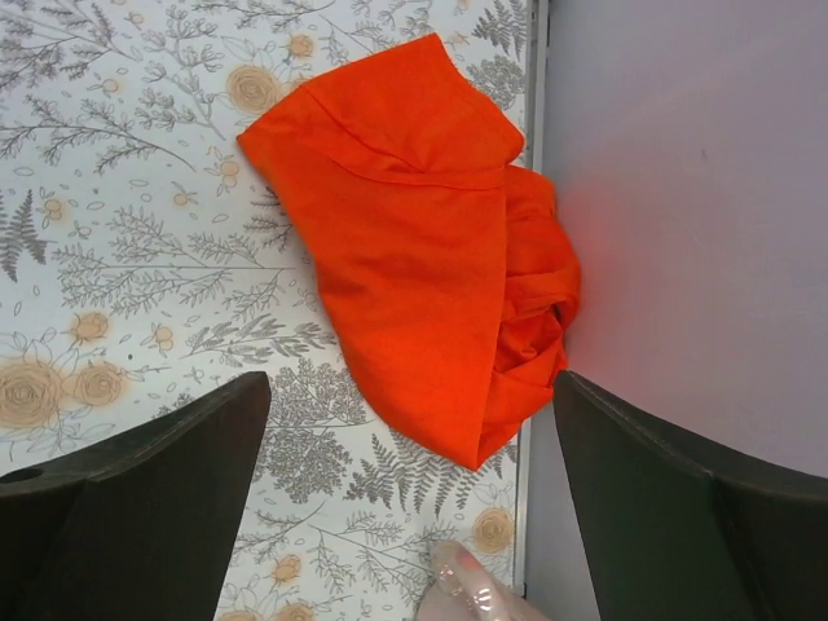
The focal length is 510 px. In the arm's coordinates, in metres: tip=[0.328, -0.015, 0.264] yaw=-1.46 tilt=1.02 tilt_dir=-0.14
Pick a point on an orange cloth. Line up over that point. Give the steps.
Orange cloth: at (449, 272)
Spot straight below the gripper: (290, 371)
Offset right in the image ≈ 0.108 m
Offset up in the image ≈ 0.074 m
Image right, in the arm's axes = (cos(yaw), sin(yaw)) = (cos(-1.46), sin(-1.46)) = (0.111, -0.994)
Image up, in the arm's axes = (-sin(yaw), cos(yaw)) = (0.994, 0.111)
Move = offset right × image right + offset up × image up = 0.108 × (0.111, -0.994) + 0.074 × (0.994, 0.111) = (0.086, -0.099) m
Goal = tip + move = (0.328, -0.015) + (0.086, -0.099) = (0.414, -0.114) m
Length of the move = √(0.086² + (-0.099)²) = 0.131 m
Already lined up (within 0.02 m)? 0.131 ≥ 0.02, so no
